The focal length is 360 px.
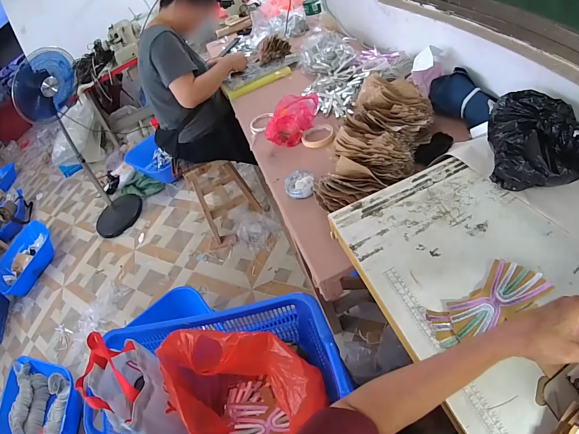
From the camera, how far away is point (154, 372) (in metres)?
0.61

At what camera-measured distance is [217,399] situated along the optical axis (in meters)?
0.73

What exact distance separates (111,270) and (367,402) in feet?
6.05

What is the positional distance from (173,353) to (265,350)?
177 millimetres

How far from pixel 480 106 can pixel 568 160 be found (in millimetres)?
323

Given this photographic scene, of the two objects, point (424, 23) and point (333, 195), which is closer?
point (333, 195)

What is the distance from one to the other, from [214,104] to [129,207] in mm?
1145

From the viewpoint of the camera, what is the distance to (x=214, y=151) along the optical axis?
138.5cm

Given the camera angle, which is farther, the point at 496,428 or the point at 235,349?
the point at 235,349

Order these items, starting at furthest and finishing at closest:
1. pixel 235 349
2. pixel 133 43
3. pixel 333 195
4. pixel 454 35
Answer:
pixel 133 43, pixel 454 35, pixel 333 195, pixel 235 349

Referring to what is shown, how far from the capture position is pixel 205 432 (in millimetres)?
596

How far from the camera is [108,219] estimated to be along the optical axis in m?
2.13

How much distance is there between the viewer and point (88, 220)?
2.24 meters

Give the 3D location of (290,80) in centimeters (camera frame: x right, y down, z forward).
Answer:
(-0.2, -52.1, 129.4)

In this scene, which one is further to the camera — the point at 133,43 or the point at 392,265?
the point at 133,43

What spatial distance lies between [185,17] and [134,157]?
4.730 ft

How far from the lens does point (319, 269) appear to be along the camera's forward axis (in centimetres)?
66.8

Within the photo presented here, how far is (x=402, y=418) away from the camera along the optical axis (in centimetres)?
31.6

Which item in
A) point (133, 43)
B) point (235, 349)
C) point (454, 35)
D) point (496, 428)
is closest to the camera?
point (496, 428)

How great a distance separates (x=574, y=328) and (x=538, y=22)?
697 mm

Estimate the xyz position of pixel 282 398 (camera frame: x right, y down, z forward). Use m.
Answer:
(-0.019, 0.306, 0.549)

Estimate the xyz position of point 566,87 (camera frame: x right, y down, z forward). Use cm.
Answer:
(54.2, -25.5, 51.2)

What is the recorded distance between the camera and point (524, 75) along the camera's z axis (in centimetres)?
62.3
